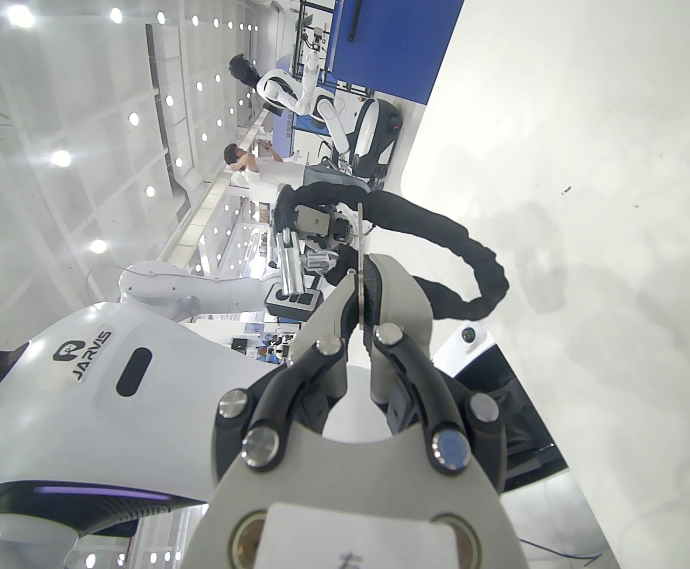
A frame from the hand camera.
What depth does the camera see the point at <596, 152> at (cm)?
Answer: About 26.1cm
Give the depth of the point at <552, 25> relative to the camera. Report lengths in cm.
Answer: About 31.6cm
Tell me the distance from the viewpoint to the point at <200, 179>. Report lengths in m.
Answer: About 5.700m
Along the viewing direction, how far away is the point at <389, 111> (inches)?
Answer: About 81.2in
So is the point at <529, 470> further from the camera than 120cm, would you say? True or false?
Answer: False
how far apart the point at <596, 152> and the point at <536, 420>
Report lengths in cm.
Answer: About 64.1cm
